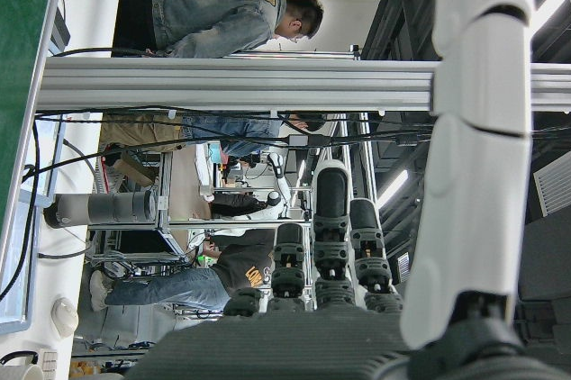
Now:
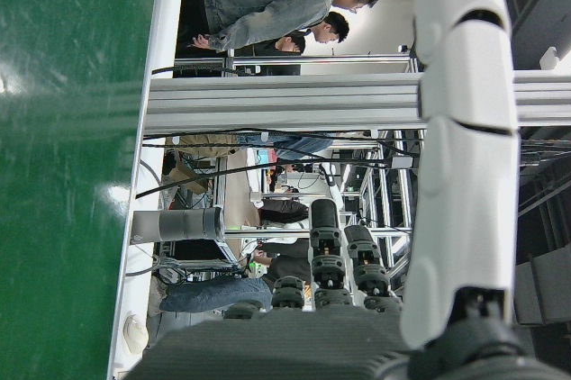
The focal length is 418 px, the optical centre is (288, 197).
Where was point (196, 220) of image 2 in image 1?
[127, 203]
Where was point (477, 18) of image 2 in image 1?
moved
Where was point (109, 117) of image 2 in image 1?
out of view
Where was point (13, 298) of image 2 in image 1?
out of view
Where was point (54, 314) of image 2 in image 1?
out of view
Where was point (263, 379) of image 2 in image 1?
on the gripper
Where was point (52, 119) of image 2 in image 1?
out of view
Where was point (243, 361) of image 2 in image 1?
on the gripper
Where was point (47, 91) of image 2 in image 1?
out of view
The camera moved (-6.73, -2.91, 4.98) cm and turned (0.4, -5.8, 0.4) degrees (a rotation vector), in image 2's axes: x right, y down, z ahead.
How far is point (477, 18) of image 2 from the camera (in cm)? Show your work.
In image 1: it moved, so can't triangulate
Depth by eye ≈ 8.4 cm
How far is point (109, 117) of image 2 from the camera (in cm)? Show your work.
In image 1: out of view, so can't triangulate
Depth by eye ≈ 26.3 cm
